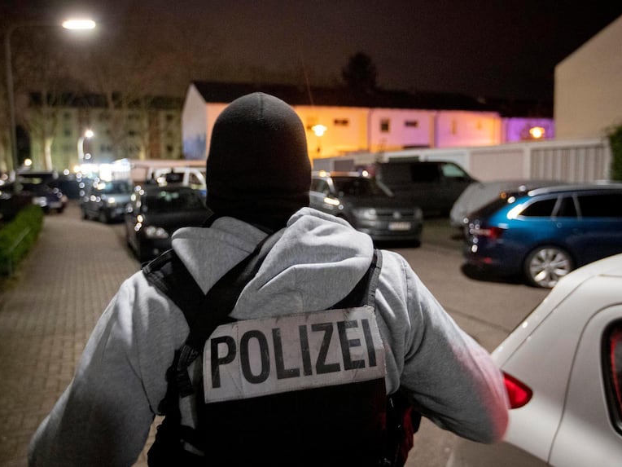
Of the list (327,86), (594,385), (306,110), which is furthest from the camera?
(327,86)

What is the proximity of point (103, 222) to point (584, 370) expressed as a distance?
22.9 meters

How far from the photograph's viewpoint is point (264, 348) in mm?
1291

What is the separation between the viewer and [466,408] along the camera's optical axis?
1532 mm

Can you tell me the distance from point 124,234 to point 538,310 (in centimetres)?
1816

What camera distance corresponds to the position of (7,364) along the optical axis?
19.3ft

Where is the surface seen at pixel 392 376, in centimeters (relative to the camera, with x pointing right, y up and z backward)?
(21, -37, -148)

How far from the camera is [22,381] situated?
5.39 metres

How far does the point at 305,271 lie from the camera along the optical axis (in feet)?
4.26

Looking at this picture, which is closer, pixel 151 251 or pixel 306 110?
pixel 151 251

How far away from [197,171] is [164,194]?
28.6 ft

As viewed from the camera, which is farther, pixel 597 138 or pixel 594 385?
pixel 597 138

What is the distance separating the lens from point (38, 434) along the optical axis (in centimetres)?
138

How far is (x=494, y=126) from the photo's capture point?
52.1 m

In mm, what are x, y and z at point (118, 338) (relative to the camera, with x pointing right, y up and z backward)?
(-424, -231, -1270)

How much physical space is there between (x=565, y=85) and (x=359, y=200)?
11.2m

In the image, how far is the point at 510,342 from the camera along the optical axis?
228 cm

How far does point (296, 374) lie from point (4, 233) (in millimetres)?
12699

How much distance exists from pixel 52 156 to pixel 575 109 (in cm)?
7307

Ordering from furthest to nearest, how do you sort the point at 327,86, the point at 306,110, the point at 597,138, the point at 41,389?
the point at 327,86 → the point at 306,110 → the point at 597,138 → the point at 41,389

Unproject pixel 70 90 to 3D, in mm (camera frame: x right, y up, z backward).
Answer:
(-19177, 11357, -45942)

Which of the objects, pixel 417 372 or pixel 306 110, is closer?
pixel 417 372

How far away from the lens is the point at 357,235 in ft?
4.94
